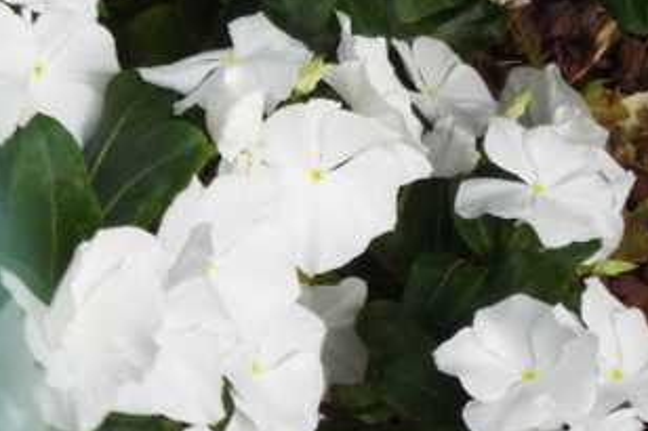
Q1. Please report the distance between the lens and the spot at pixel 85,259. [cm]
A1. 66.6 cm

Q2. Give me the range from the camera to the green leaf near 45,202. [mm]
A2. 687 mm

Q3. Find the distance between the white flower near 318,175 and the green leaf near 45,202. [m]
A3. 0.059 m

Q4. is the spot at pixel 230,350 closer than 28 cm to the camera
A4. no

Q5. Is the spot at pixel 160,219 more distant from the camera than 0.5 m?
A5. yes

